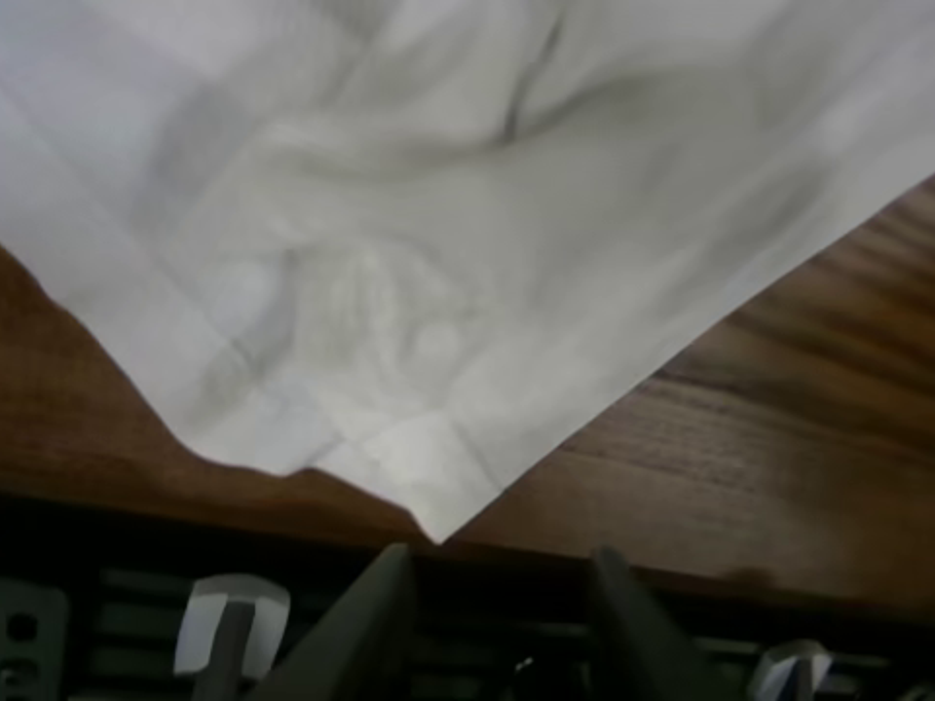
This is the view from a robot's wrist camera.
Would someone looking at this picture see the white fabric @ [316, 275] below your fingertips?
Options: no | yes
no
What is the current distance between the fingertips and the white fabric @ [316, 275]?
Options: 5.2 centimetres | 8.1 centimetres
8.1 centimetres
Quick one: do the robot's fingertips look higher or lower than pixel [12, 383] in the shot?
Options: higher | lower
lower
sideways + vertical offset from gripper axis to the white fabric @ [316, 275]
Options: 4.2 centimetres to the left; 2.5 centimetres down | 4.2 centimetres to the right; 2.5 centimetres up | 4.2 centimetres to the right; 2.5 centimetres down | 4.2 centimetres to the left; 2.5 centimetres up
4.2 centimetres to the left; 2.5 centimetres up
